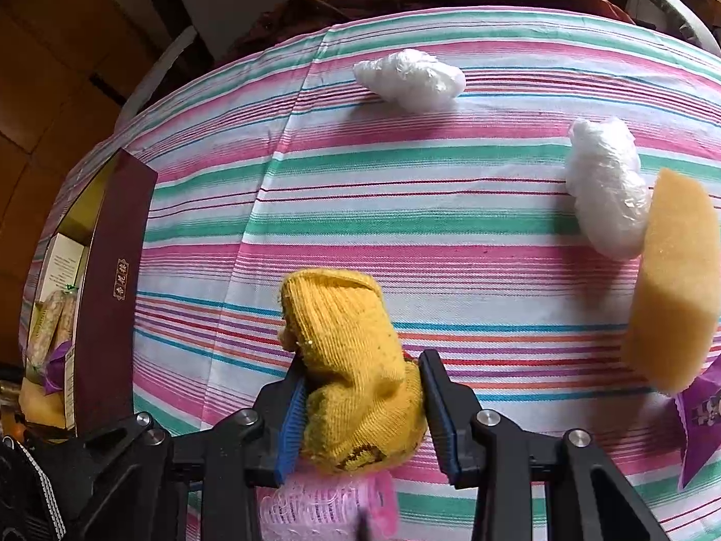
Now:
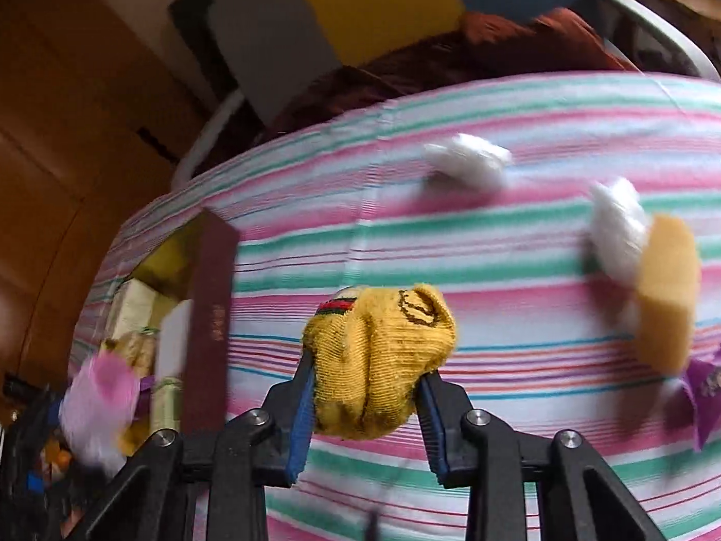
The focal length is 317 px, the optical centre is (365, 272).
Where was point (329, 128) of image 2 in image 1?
[264, 55]
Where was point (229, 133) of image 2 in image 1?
[178, 72]
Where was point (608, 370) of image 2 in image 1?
[581, 370]
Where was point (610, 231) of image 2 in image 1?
[601, 184]
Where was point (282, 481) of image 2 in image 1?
on the gripper
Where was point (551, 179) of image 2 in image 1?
[520, 112]
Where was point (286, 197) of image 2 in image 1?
[205, 132]
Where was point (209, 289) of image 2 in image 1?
[115, 240]
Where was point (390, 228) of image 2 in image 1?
[309, 162]
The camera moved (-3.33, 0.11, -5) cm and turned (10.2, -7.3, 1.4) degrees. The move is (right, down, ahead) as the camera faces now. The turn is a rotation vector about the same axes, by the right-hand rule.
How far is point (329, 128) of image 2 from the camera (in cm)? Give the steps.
Match in image 1: (264, 55)
Lens distortion: too large to triangulate
Depth ≈ 39.5 cm
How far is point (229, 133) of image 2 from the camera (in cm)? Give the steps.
Match in image 1: (178, 72)
Lens distortion: too large to triangulate
Depth ≈ 98.8 cm
